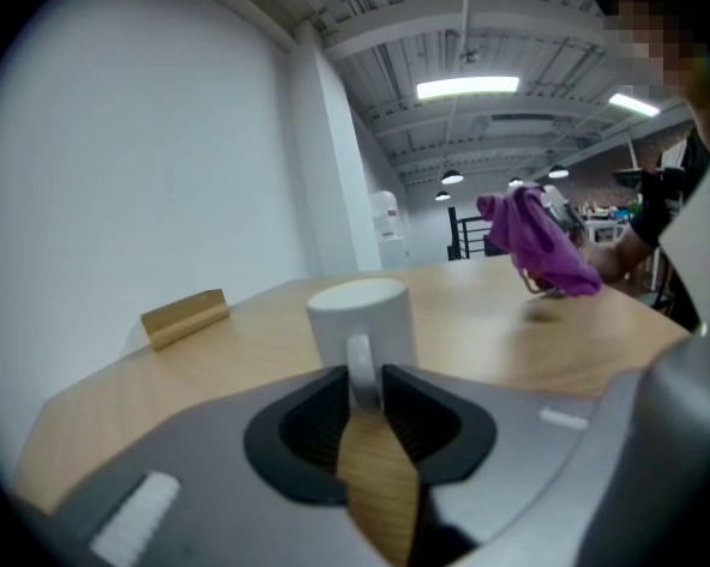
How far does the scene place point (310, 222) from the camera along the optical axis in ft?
3.377

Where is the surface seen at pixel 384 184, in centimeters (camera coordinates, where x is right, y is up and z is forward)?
(53.0, 180.6, 299.3)

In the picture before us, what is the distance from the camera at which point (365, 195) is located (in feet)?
4.075

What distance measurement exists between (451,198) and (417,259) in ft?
5.864

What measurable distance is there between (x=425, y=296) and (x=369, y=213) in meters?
1.099

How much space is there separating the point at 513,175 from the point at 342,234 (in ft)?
16.764

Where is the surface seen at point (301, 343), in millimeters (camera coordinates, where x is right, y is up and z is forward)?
(-81, -92, 262)

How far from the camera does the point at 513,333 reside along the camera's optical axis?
167 mm

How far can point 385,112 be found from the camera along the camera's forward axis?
6.839ft

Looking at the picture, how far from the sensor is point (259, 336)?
0.304 metres

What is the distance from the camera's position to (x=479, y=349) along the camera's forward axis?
6.51 inches

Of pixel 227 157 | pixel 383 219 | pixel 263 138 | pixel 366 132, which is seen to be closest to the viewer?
pixel 227 157

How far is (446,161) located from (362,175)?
3866mm

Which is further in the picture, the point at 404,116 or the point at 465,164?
the point at 465,164

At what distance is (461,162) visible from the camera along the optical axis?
357.6cm

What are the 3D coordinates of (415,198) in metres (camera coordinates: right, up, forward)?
(1.535, 2.163, 4.190)

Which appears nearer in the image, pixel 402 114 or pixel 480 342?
pixel 480 342

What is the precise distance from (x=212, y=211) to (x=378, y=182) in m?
2.719

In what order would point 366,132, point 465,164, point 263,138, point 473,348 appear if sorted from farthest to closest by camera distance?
1. point 465,164
2. point 366,132
3. point 263,138
4. point 473,348

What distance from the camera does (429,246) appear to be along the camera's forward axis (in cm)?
442.2

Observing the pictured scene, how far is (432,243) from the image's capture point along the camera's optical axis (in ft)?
14.367

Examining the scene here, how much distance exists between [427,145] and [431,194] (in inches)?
46.74

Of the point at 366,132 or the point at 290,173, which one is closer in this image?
the point at 290,173
